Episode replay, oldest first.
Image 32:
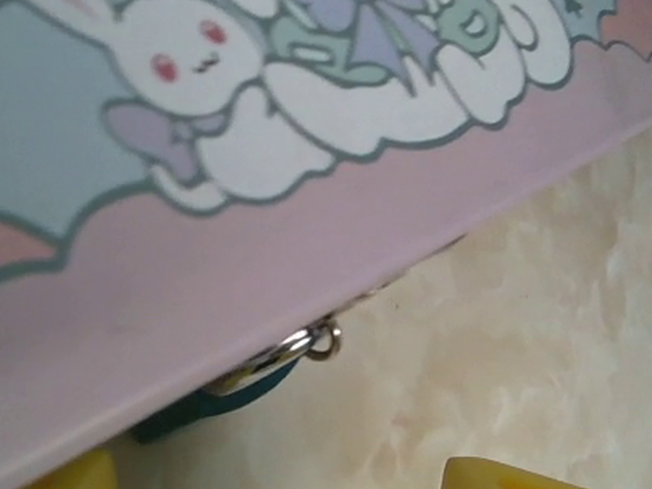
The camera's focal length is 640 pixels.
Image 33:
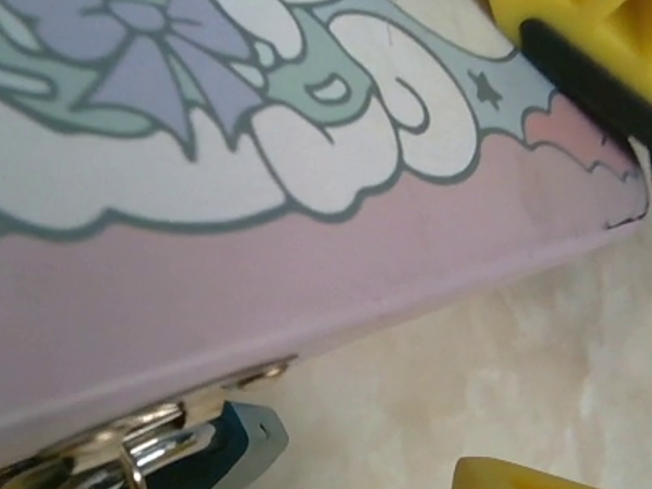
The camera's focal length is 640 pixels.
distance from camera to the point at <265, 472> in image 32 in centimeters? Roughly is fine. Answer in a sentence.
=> From the lens, the point at <265, 472> in image 32 is about 12 cm away.
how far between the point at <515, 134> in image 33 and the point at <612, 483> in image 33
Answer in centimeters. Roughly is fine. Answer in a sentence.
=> The point at <515, 134> in image 33 and the point at <612, 483> in image 33 are 16 cm apart.
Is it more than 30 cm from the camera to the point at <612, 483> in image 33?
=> No
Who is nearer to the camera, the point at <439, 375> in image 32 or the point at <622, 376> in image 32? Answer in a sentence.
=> Of the point at <439, 375> in image 32 and the point at <622, 376> in image 32, nearest the camera position is the point at <439, 375> in image 32.
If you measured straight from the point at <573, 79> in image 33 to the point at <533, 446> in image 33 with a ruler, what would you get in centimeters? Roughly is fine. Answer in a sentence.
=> The estimated distance from the point at <533, 446> in image 33 to the point at <573, 79> in image 33 is 12 cm.
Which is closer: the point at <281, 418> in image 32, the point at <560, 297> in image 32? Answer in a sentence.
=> Of the point at <281, 418> in image 32 and the point at <560, 297> in image 32, the camera is closer to the point at <281, 418> in image 32.
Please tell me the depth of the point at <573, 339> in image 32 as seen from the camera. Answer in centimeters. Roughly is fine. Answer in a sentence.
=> The point at <573, 339> in image 32 lies at roughly 20 cm from the camera.
